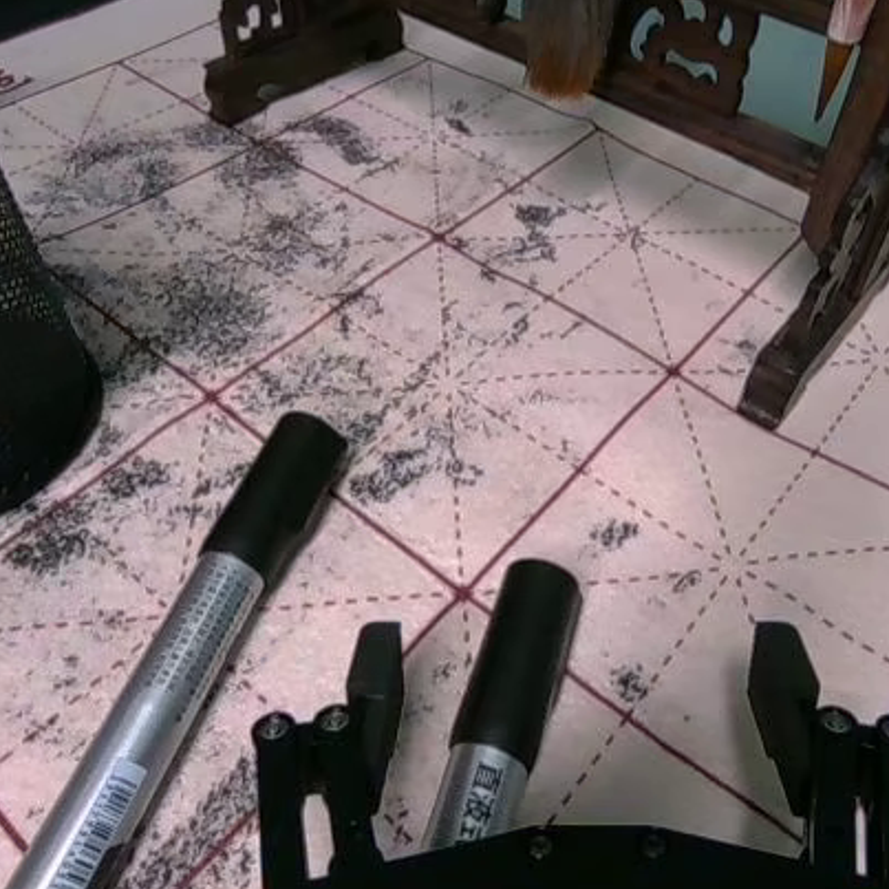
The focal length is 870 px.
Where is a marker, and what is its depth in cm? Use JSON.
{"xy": [80, 850], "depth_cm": 16.2}
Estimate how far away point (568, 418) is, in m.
0.26
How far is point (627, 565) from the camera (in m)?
0.22
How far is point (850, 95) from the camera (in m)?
0.23
